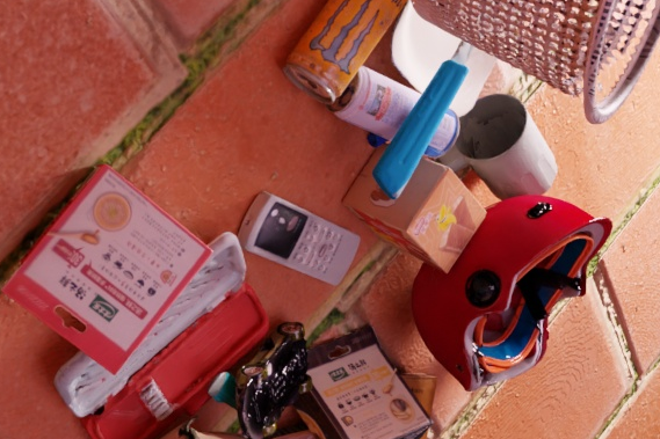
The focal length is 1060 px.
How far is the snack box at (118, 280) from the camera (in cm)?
84.4
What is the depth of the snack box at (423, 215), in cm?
106.8
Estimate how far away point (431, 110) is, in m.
0.983
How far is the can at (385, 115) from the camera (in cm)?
101.3
